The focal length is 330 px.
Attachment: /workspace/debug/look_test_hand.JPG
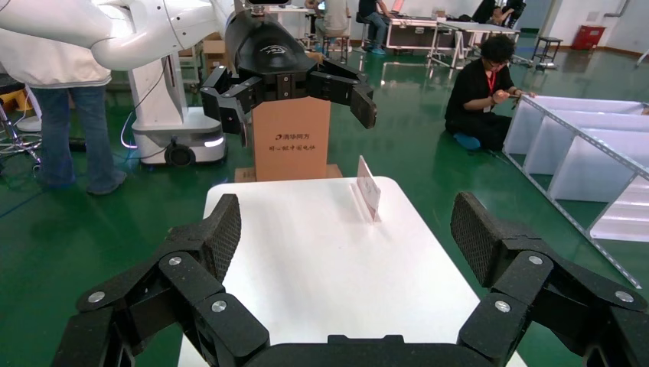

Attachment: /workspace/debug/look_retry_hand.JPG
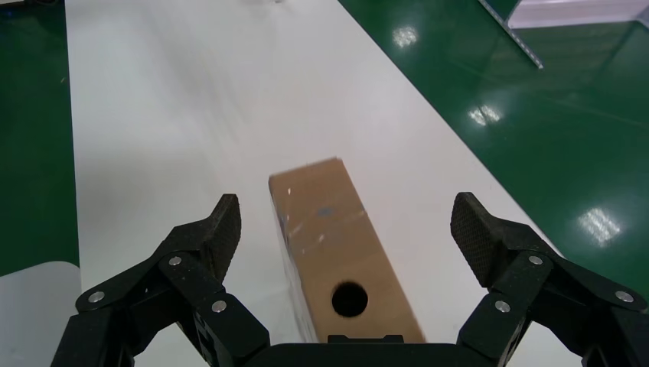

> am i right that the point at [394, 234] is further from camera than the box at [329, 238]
Yep.
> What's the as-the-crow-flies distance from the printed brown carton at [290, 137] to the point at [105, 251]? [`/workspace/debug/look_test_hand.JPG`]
Approximately 3.8 ft.
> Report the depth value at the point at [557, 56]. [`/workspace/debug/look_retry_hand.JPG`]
Approximately 5.9 ft.
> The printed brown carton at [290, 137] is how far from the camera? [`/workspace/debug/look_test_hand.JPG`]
Approximately 6.0 ft.
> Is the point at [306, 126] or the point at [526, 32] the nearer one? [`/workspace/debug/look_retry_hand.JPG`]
The point at [306, 126].
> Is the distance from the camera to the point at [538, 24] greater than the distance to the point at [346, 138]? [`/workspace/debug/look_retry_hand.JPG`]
Yep.
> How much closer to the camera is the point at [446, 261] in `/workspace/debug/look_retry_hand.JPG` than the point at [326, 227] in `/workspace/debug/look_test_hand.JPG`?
1.4 ft.
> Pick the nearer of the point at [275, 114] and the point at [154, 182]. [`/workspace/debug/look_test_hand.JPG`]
The point at [275, 114].
